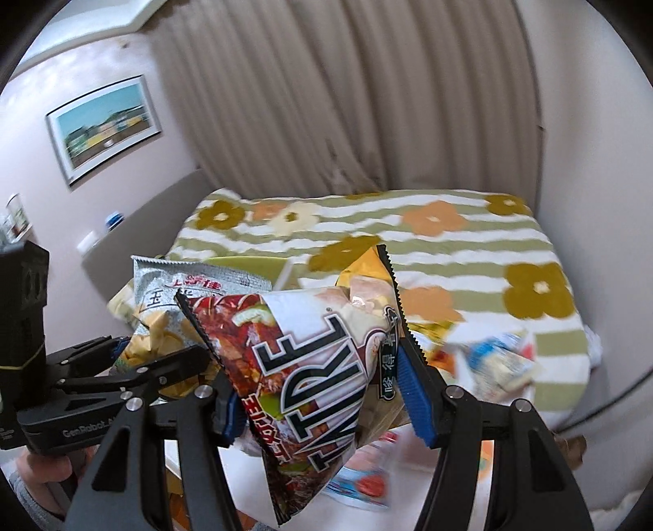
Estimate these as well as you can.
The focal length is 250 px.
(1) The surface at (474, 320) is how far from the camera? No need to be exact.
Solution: 57 centimetres
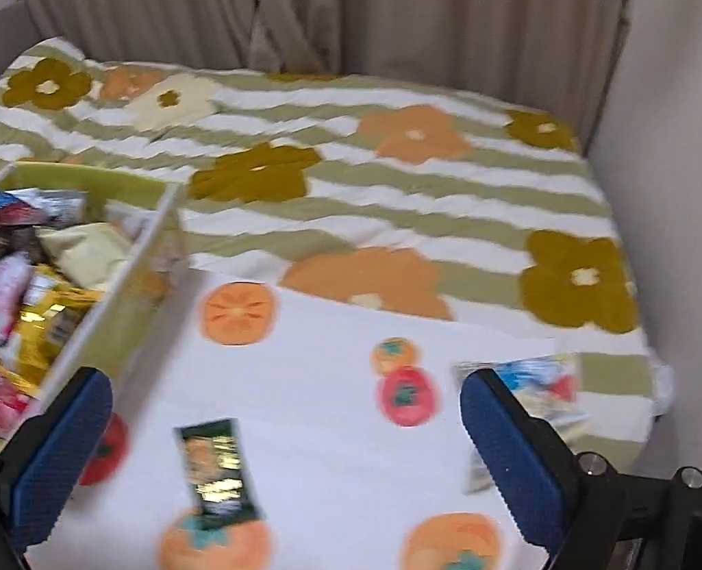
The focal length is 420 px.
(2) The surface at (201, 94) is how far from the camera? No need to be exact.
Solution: 103 centimetres
